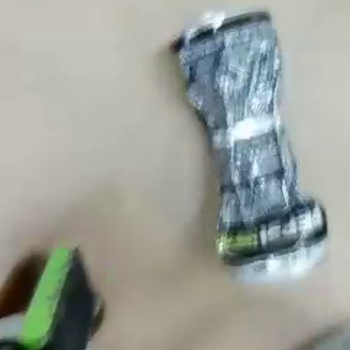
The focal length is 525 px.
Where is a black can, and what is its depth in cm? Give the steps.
Pixel: (252, 162)
Endpoints: (221, 12), (281, 275)
Size in the image = √((281 − 221)² + (275 − 12)²) = 270 px
Physical size ≈ 12.8 cm
Depth = focal length × physical size ÷ size in the image = 525 × 12.8 ÷ 270 = 24.9 cm
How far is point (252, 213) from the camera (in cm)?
24.9
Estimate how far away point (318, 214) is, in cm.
24.6
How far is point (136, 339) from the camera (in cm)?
28.1
